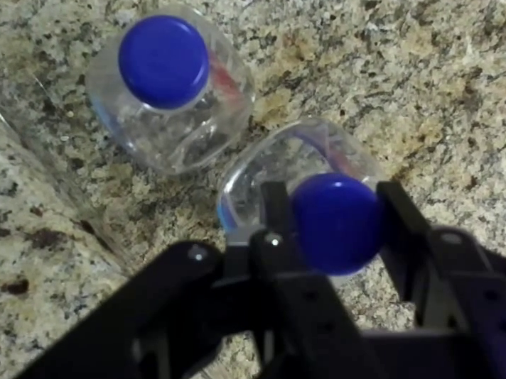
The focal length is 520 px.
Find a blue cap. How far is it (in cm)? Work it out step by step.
Position in the image: (163, 59)
Endpoints: (163, 15), (163, 108)
Size in pixels = 108 − 15 = 93 px
True size ≈ 3.0 cm
Distance = focal length × true size / size in pixels = 520 × 3.0 / 93 = 16.8 cm
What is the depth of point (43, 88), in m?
0.344
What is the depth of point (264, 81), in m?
0.355
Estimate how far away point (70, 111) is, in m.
0.345
